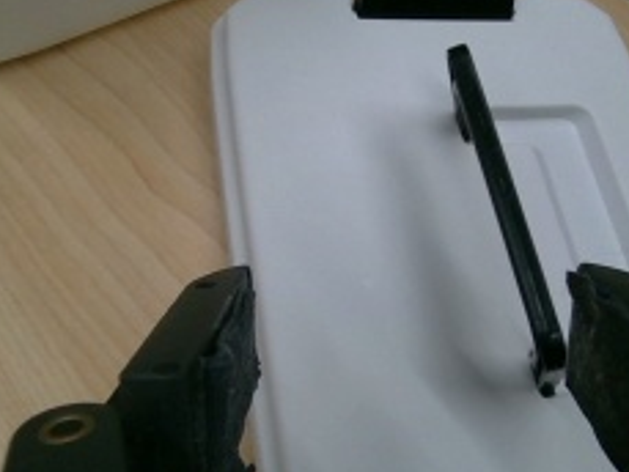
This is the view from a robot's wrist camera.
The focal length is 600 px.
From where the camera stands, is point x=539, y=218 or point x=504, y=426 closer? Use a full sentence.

Weighing point x=539, y=218 against point x=504, y=426 for camera distance, the nearer is point x=504, y=426.

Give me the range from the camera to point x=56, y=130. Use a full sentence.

Relative to the camera, point x=56, y=130 sits at a depth of 22.8 centimeters.

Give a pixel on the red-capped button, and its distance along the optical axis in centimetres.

This photo doesn't show any red-capped button.

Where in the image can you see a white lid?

x=385, y=185

